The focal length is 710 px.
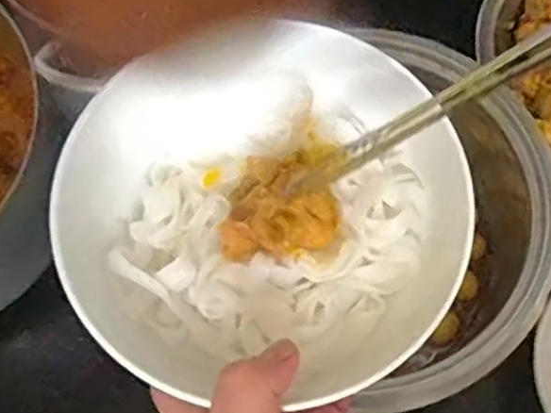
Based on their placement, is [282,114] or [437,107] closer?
[437,107]

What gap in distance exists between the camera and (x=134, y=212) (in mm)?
341

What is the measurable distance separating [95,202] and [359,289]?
123mm

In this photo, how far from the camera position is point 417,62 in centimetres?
51.3

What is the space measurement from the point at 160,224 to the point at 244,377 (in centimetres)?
9.8

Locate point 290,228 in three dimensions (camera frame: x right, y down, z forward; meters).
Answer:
(0.007, 0.010, 0.310)

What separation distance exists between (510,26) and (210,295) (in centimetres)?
42.4

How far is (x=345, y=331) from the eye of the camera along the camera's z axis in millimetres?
312

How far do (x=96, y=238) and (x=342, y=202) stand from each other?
0.108 metres

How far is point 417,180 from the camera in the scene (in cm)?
33.2

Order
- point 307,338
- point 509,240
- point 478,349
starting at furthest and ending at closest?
point 509,240 → point 478,349 → point 307,338

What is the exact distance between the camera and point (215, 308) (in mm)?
312

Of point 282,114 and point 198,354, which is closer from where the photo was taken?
point 198,354

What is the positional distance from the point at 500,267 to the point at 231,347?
305mm

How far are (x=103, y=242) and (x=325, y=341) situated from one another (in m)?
0.106

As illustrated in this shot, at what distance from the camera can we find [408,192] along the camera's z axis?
332 millimetres

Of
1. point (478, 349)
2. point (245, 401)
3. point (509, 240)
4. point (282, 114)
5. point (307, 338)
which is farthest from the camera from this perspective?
point (509, 240)

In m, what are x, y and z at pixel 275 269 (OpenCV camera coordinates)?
(0.000, 0.027, 0.312)

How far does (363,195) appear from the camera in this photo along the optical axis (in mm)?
330

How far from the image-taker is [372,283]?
31.8cm

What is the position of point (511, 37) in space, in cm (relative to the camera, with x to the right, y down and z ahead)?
(20.6, -14.8, 60.6)

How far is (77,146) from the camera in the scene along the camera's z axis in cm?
32.6

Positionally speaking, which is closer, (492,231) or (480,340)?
(480,340)
